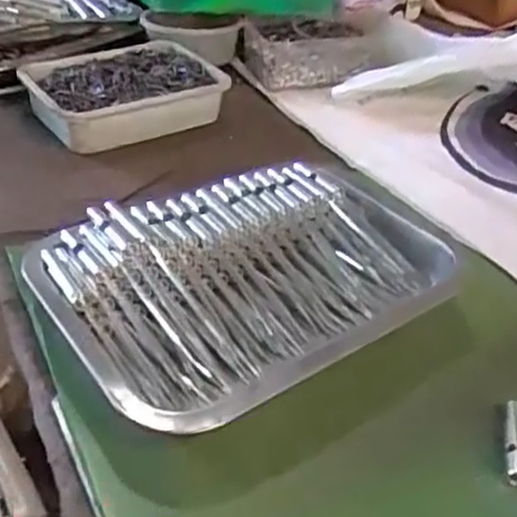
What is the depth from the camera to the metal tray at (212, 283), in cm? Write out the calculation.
Edge pixels: (115, 409), (430, 233)
Real size parallel to the image plane ≈ 23.7 cm
Apparent size = √((430 - 115)² + (409 - 233)²) = 361 px
Focal length ≈ 680 px
Depth = focal length · real size / apparent size = 680 · 23.7 / 361 = 44.6 cm
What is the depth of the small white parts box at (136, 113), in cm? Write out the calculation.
Edge pixels: (33, 112), (229, 76)
Real size parallel to the image plane ≈ 19.8 cm
Apparent size = √((229 - 33)² + (112 - 76)²) = 199 px
Depth = focal length · real size / apparent size = 680 · 19.8 / 199 = 67.7 cm
